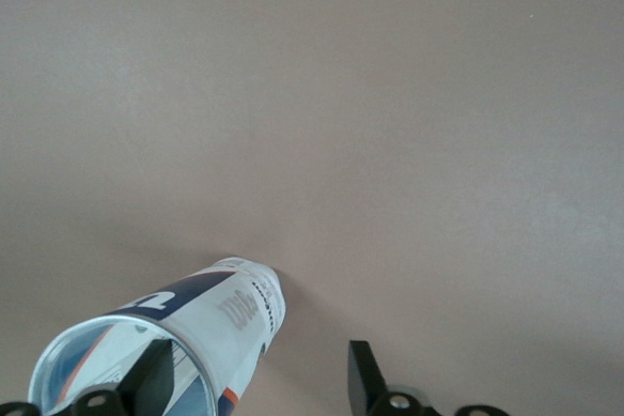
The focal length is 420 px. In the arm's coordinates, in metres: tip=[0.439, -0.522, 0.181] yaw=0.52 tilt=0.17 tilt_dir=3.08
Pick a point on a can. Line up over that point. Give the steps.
Can: at (221, 316)
Spot straight below the gripper: (304, 290)
Gap right in the picture ≈ -0.025 m
Gap up in the picture ≈ 0.014 m (as if seen from straight overhead; perspective puts the point's pixel below the landing spot)
Picture right, in the arm's axes = (cos(yaw), sin(yaw)) = (cos(0.52), sin(0.52)) = (0.868, 0.497)
Picture up, in the arm's axes = (-sin(yaw), cos(yaw)) = (-0.497, 0.868)
Move = gap right × picture right + gap up × picture up = -0.025 × (0.868, 0.497) + 0.014 × (-0.497, 0.868) = (-0.029, 0.000) m
New position = tip + move = (0.439, -0.522) + (-0.029, 0.000) = (0.410, -0.522) m
Distance to move = √((-0.029)² + 0.000²) = 0.029 m
Lined up before the move (within 0.02 m)? 0.029 ≥ 0.02, so no
